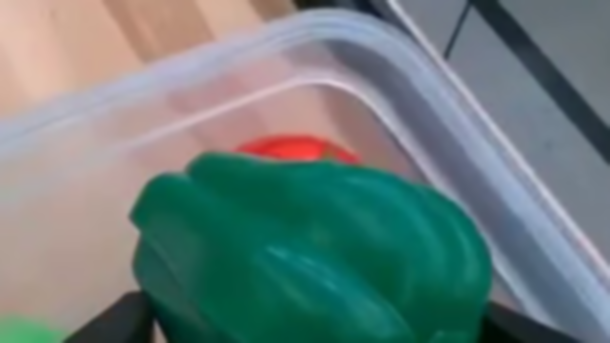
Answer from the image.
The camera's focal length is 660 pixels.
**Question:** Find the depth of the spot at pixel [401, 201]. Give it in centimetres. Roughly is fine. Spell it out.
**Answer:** Nine centimetres.

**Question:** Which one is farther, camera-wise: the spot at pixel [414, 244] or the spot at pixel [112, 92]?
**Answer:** The spot at pixel [112, 92].

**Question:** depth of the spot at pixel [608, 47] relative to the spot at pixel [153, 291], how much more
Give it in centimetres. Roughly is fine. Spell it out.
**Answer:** One hundred fifty-three centimetres.

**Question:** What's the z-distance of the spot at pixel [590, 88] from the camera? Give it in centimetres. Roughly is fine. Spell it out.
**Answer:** One hundred fifty-five centimetres.

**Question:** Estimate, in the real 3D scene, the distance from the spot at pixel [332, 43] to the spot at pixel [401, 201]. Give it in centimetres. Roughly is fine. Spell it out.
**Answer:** Nine centimetres.

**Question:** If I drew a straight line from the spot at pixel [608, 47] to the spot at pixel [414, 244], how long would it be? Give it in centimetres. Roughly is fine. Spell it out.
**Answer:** One hundred seventy-two centimetres.

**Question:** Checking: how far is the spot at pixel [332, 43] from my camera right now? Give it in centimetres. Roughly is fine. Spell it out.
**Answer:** Seventeen centimetres.

